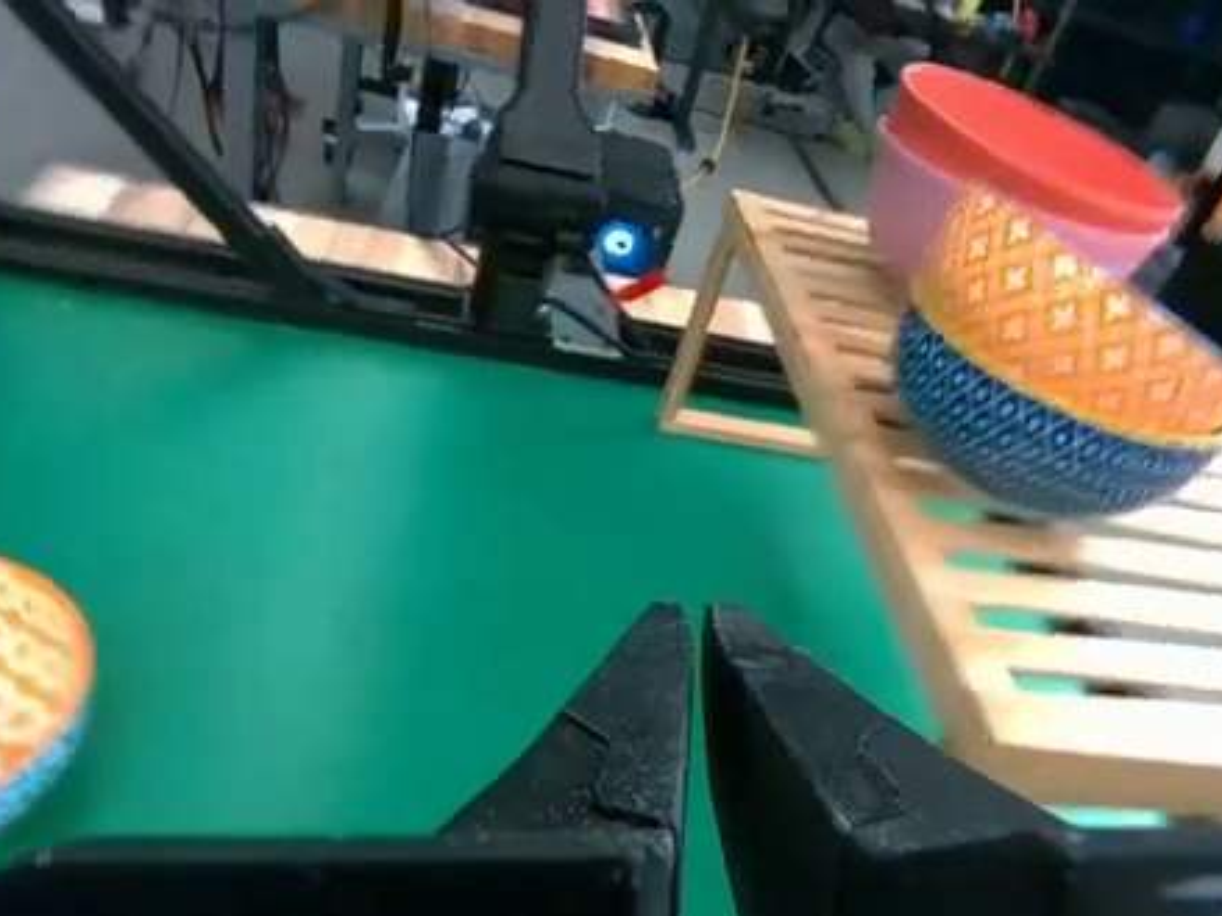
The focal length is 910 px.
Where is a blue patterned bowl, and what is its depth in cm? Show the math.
Pixel: (1050, 432)
Opposite edges: (893, 380), (1158, 497)
Size in the image = √((1158 − 893)² + (497 − 380)²) = 290 px
True size ≈ 9.3 cm
Depth = focal length × true size / size in the image = 910 × 9.3 / 290 = 29.2 cm
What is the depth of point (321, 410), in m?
0.557
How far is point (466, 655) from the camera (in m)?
0.434
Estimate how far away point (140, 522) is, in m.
0.449
